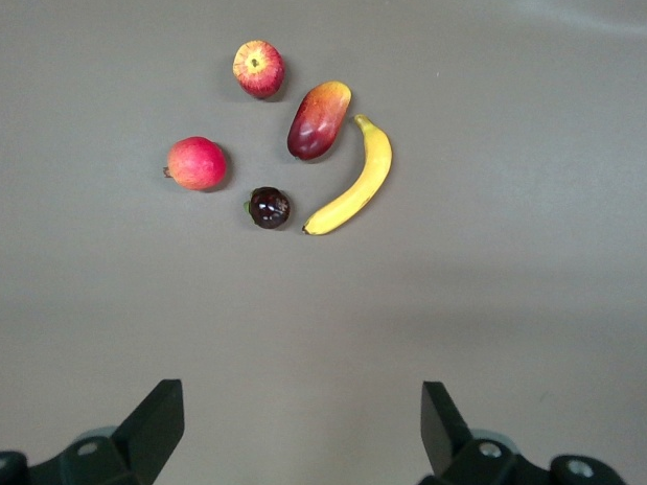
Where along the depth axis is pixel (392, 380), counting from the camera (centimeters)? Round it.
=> 64
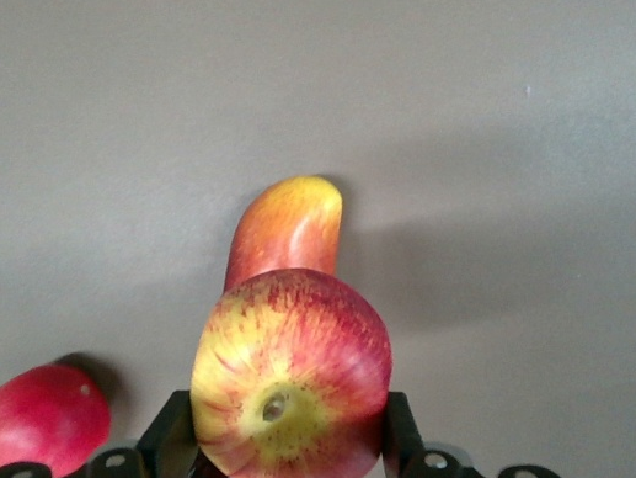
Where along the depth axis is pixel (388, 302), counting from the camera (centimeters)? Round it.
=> 32
